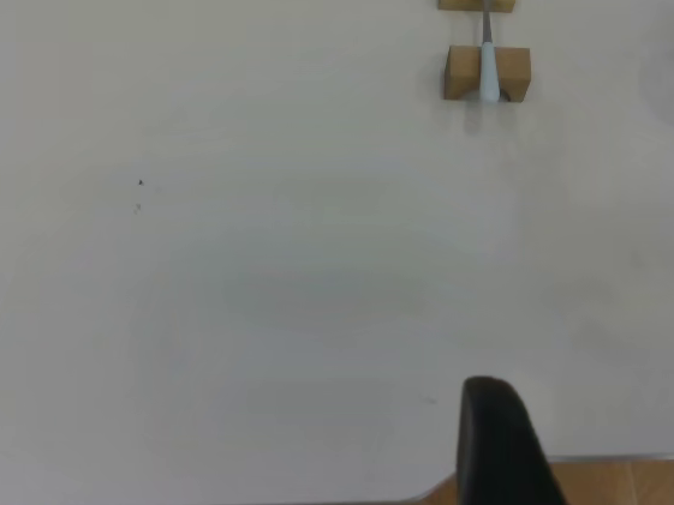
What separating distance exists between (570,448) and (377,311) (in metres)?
0.148

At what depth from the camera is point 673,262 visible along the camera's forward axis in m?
0.517

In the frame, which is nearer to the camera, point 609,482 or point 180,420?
point 180,420

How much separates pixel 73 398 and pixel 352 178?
0.246m

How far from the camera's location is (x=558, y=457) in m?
0.458

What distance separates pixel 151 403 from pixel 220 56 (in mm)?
287

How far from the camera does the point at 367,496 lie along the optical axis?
1.469 feet

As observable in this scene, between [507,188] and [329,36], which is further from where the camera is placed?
[329,36]

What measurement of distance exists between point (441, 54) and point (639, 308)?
252 millimetres

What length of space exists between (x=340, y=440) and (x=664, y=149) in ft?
1.071

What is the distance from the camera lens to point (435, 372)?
48.1 cm

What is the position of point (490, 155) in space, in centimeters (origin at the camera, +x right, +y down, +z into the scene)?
(11.6, -7.3, 55.7)

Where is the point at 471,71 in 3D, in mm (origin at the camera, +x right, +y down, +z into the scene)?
(100, -136, 554)

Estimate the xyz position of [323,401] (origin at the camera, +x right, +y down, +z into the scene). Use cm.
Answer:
(-0.9, 9.6, 47.4)

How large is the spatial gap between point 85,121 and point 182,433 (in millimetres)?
259

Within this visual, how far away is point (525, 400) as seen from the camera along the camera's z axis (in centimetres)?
47.3

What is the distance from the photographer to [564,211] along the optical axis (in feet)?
1.756

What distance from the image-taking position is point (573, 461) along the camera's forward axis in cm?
46.0

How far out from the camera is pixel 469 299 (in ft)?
1.655

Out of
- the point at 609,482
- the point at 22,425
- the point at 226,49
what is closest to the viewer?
the point at 22,425

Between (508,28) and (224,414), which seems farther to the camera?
(508,28)

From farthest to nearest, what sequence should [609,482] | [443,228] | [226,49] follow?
[609,482] → [226,49] → [443,228]

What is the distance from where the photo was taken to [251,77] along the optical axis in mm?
591
